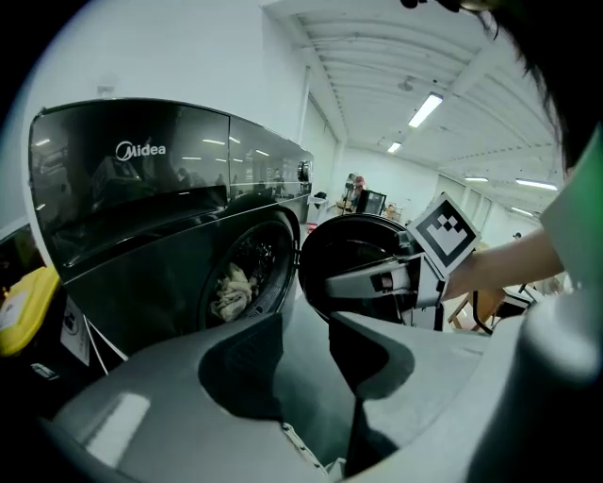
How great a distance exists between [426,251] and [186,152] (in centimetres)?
25.5

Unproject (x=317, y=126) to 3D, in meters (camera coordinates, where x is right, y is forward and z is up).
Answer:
(0.298, 2.439, 2.420)

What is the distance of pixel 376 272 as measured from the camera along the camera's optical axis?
5.70 inches

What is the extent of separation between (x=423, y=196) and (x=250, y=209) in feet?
20.833

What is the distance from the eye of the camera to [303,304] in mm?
915

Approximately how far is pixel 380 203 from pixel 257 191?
2.935 m

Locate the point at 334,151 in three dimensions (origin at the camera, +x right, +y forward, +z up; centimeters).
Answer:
(102.1, 422.2, 310.9)

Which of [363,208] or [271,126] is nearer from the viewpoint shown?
[271,126]

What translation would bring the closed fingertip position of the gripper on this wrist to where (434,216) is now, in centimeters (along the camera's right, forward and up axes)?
(12.4, 0.1, 8.1)

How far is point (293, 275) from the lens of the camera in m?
0.592

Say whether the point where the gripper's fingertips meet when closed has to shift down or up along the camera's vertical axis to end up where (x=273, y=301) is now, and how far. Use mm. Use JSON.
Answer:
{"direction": "down", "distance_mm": 170}

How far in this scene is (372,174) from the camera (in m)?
4.738

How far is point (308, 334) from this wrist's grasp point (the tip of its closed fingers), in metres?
0.778

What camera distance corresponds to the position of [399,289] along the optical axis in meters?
0.139

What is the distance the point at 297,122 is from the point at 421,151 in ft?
14.889

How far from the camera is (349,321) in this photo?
0.247 ft

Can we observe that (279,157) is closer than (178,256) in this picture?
No

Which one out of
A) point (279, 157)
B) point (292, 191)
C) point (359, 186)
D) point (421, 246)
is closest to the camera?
point (421, 246)

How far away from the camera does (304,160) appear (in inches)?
14.31

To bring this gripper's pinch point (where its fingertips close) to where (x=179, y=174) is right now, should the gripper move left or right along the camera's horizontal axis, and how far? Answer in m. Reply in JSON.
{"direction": "left", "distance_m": 0.130}

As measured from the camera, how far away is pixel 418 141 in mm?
2848

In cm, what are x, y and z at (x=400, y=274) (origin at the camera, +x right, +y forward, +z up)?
(10.8, 13.8, -3.4)

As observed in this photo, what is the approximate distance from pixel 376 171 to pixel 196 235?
6.017m

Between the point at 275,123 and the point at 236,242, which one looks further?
the point at 275,123

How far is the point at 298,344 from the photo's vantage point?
2.173ft

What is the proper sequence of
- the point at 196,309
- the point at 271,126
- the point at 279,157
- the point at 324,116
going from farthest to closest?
the point at 324,116 → the point at 271,126 → the point at 279,157 → the point at 196,309

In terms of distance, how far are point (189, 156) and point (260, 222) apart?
167 millimetres
